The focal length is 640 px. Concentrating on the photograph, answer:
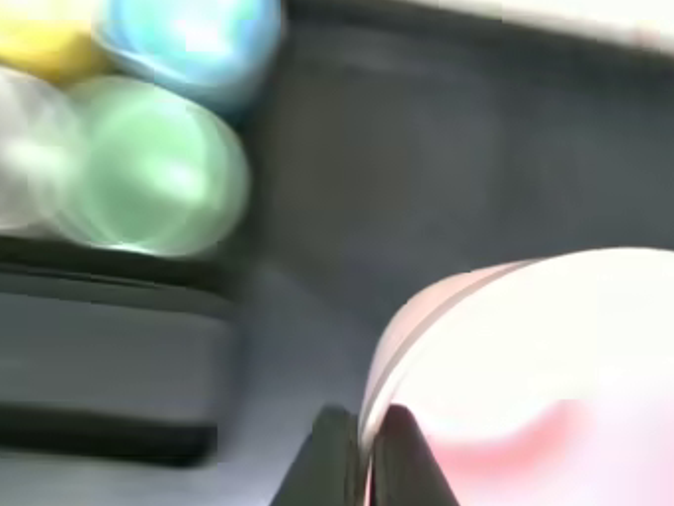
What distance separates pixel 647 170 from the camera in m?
0.444

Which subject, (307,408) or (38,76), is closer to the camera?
(38,76)

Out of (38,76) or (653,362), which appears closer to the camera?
(653,362)

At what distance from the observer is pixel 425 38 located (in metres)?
0.429

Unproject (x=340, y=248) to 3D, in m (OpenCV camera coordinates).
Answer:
(0.003, -0.003, 0.396)

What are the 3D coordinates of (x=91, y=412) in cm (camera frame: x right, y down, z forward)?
(-13.5, 8.8, 35.2)

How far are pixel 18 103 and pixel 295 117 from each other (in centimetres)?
16.1

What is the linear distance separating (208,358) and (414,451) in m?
0.298

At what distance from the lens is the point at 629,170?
1.449ft

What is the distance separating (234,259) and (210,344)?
0.052m

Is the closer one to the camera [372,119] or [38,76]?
[38,76]

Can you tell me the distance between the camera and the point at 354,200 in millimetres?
403

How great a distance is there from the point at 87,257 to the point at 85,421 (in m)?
0.091

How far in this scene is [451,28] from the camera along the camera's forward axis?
43.1 centimetres

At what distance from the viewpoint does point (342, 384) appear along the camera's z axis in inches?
15.06

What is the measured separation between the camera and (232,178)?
1.145 ft

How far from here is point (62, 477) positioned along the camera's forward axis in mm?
346
